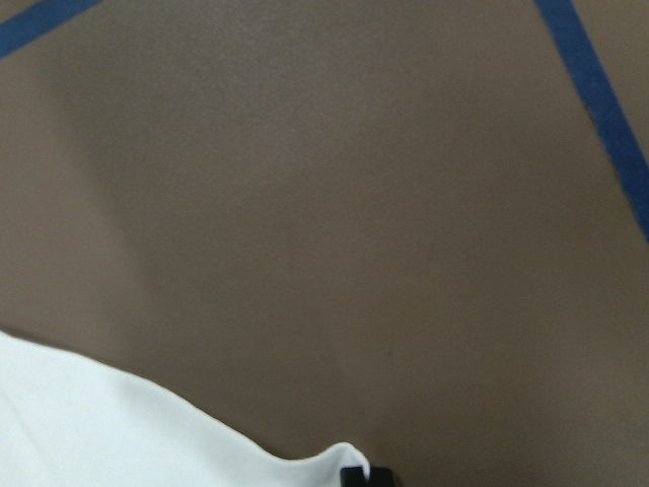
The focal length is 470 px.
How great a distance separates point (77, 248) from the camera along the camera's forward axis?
162 mm

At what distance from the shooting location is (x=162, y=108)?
6.15 inches

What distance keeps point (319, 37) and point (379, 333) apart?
9.9 centimetres

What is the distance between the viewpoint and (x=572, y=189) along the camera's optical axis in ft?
0.490

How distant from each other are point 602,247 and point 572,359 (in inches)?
1.49

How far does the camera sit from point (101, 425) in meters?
0.164

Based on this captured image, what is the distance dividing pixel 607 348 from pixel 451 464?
2.51 inches

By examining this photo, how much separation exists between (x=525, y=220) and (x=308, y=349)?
8.3cm

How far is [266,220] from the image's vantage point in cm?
15.7

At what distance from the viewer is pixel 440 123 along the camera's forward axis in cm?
15.1

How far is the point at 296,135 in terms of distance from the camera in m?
0.154

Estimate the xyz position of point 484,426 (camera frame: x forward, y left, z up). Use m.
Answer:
(0.156, -0.053, -0.062)

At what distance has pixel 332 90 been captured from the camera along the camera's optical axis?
0.152 meters

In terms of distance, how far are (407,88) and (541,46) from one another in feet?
0.142

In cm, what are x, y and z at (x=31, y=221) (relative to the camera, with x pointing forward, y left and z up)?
(16.2, 10.2, 0.7)

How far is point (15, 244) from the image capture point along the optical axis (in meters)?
0.163

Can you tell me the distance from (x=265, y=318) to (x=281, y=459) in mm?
49

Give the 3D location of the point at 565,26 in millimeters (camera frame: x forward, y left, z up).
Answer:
(146, -75, 67)
